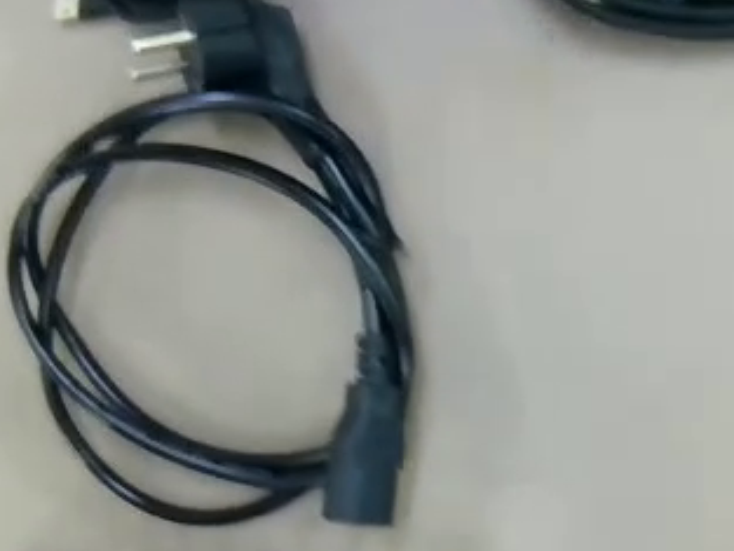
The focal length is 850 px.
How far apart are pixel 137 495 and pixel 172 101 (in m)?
0.156

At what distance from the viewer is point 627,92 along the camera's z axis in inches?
10.10

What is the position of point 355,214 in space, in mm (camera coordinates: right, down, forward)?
(-4, -19, 270)

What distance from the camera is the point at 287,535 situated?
0.310 metres

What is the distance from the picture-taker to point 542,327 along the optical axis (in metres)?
0.272

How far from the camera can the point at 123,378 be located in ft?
1.063

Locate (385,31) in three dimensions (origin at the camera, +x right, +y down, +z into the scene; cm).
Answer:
(0.6, -8.2, 27.8)

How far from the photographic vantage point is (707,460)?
259 millimetres

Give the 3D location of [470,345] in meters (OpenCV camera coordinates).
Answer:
(0.034, 0.023, 0.280)

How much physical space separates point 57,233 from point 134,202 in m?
0.032

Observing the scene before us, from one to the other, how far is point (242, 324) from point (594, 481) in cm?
13.5

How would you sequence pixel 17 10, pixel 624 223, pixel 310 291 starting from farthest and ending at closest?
1. pixel 17 10
2. pixel 310 291
3. pixel 624 223

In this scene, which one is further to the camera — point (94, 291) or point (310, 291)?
point (94, 291)

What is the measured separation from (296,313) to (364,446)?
63 millimetres

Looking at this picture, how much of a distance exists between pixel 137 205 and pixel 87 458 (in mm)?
102

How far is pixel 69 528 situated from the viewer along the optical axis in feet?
1.124

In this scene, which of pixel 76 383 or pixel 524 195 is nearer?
pixel 524 195

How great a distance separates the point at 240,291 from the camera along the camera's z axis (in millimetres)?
304

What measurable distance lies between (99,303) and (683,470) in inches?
8.84

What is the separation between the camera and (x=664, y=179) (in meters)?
0.256

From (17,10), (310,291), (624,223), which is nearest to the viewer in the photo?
(624,223)

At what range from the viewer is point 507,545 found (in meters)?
0.283
